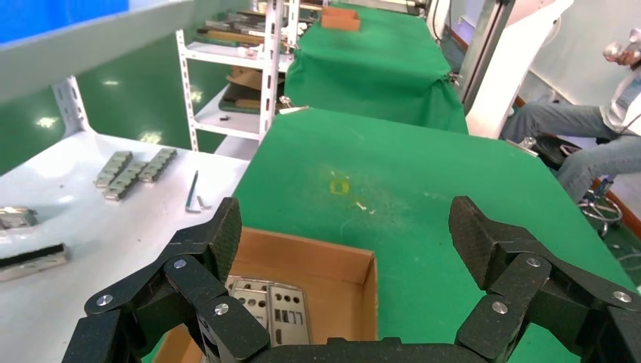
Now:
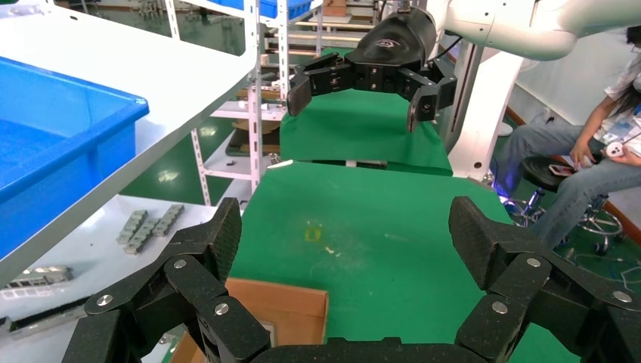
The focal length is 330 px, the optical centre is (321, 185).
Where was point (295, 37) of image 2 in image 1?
out of view
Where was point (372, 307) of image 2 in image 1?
[420, 275]
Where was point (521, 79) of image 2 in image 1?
hidden
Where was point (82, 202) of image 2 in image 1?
[28, 48]
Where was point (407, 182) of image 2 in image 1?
[440, 139]
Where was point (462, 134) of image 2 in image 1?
[474, 106]
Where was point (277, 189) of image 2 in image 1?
[292, 135]
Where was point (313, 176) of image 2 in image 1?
[333, 124]
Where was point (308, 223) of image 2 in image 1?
[333, 174]
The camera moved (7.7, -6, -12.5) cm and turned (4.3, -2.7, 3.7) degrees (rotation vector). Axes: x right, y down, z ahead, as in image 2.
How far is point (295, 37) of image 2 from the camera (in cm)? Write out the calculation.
Match in image 1: out of view, so can't triangulate
Depth ≈ 269.9 cm
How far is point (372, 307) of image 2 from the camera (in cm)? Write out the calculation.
Match in image 1: (420, 275)
Lens distortion: small
Corrected for the turn = (420, 275) rotated by (-4.3, 2.7, -3.7) degrees = (446, 296)
Shift in x = 446 − 372 = 74 px
Pixels from centre = 446 − 321 = 125 px
Depth = (focal length × move right − pixels from centre × move ahead) ÷ shift = (330 × 7.7 − 125 × (-12.5)) ÷ 74 = (2541 − (-1562.5)) ÷ 74 = 4103.5 ÷ 74 = 55.5 cm
